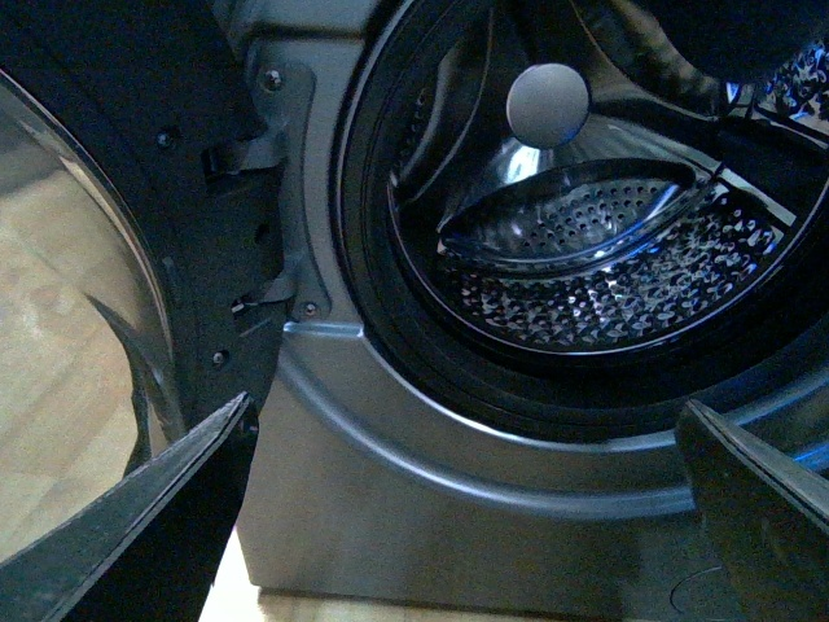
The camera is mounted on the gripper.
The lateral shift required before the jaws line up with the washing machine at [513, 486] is 7.4cm to the right.
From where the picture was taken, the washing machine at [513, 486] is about 43.6cm away.
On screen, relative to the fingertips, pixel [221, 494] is lower.
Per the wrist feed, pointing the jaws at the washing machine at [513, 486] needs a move down.
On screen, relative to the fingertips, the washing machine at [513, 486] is lower.
